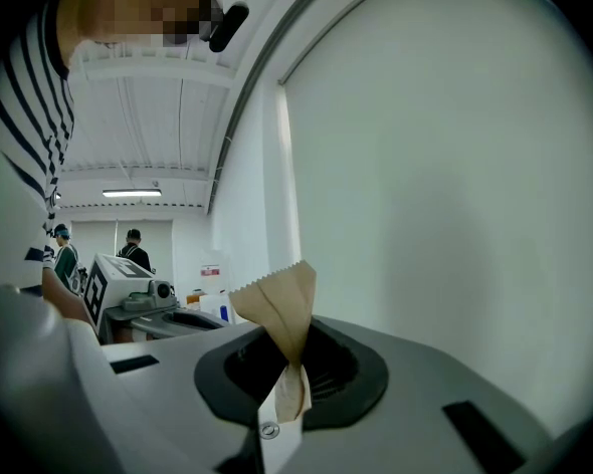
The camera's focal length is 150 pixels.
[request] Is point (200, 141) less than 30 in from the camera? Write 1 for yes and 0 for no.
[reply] 0
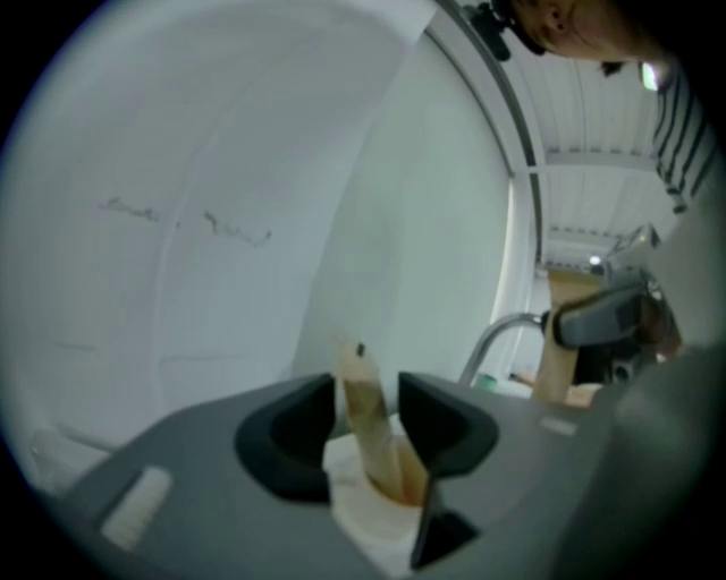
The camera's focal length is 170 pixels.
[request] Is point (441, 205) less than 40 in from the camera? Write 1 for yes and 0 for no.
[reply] 1
